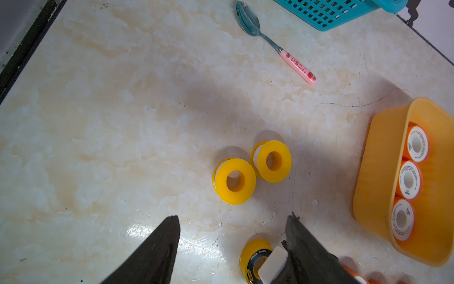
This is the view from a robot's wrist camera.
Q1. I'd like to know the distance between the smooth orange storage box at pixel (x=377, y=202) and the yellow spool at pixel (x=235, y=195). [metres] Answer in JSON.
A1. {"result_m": 0.227}

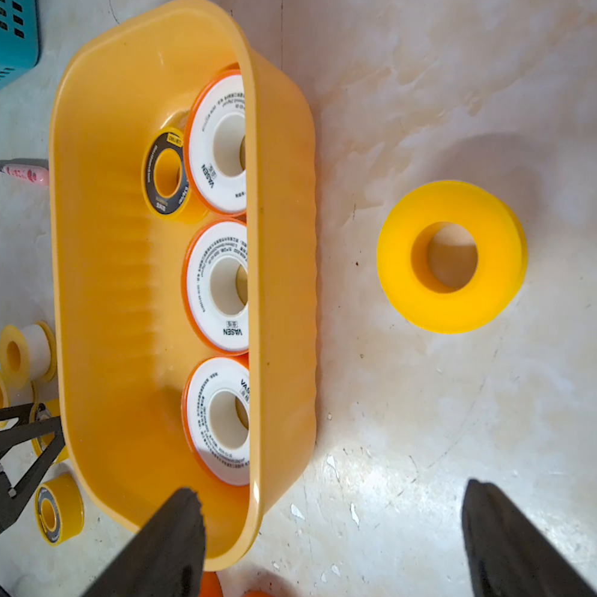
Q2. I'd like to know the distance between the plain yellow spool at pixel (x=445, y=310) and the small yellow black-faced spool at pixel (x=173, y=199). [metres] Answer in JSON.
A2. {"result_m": 0.186}

